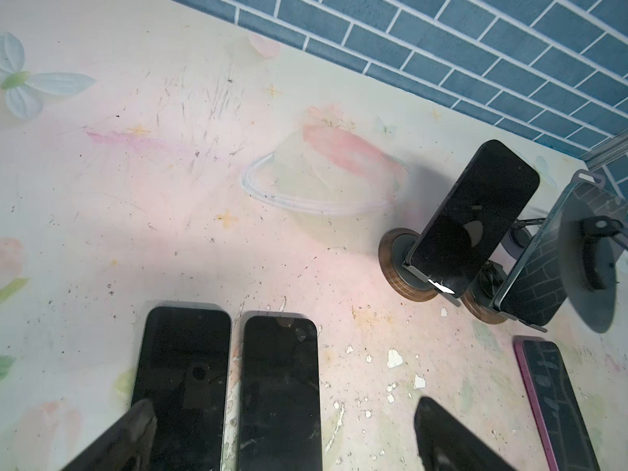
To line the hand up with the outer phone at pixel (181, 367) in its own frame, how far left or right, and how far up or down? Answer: left by 8.1 centimeters, down by 8.6 centimeters
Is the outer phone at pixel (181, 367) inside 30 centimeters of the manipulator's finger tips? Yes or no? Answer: yes
